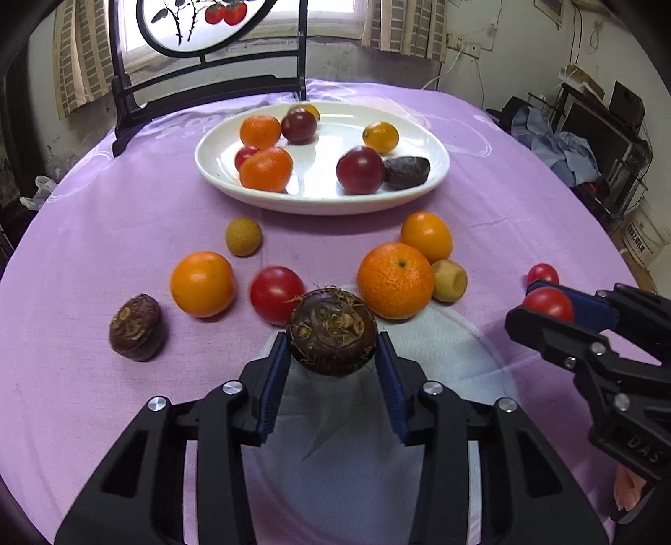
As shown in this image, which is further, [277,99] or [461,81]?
[461,81]

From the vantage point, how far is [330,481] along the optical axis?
9.2 cm

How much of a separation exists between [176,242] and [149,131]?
0.367 m

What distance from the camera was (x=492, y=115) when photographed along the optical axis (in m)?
0.872

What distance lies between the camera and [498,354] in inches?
5.29

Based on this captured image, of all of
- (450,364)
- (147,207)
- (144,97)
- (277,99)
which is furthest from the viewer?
(144,97)

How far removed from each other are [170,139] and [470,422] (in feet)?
1.430

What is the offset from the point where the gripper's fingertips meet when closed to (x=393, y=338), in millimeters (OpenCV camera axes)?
(35, 1, 11)

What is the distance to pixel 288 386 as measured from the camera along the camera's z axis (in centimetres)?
12.2

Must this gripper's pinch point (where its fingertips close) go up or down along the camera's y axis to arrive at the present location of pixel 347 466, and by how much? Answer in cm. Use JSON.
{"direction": "down", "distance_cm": 5.5}

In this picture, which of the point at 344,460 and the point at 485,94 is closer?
the point at 344,460

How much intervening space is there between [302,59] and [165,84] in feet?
2.714

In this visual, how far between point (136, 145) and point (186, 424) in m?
0.452

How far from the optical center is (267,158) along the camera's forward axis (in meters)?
0.175

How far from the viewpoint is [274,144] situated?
0.817 ft

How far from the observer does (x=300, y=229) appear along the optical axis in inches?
7.33

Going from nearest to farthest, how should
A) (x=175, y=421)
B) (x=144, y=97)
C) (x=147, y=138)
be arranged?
(x=175, y=421) → (x=147, y=138) → (x=144, y=97)

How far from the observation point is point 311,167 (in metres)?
0.234

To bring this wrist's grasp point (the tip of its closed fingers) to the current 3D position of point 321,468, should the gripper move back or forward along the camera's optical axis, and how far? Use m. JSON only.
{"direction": "back", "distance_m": 0.034}

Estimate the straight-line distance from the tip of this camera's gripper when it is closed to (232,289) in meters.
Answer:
0.062

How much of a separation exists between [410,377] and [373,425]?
0.047 metres

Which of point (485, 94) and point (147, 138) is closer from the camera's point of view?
point (147, 138)

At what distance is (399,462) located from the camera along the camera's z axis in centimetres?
9.9

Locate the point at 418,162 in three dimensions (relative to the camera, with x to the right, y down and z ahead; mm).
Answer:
(74, -97, 196)

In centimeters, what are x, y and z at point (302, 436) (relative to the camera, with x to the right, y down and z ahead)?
(-1.4, 7.7, 10.7)

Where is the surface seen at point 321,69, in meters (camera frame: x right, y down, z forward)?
(-0.043, -0.828, 0.790)

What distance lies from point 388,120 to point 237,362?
323 mm
